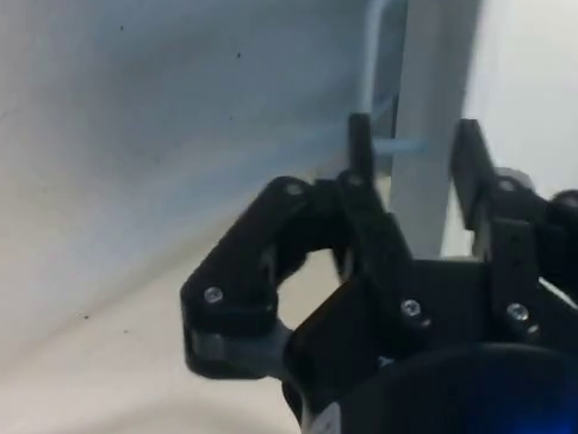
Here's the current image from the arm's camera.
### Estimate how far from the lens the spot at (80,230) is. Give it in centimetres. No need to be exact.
50 centimetres.

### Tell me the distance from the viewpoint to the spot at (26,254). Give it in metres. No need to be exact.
0.48 metres.

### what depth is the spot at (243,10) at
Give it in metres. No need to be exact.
0.49 metres.

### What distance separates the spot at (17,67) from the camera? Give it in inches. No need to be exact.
17 inches.

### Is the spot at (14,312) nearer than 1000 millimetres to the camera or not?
Yes.

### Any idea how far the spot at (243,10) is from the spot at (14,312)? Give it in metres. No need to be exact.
0.25 metres.

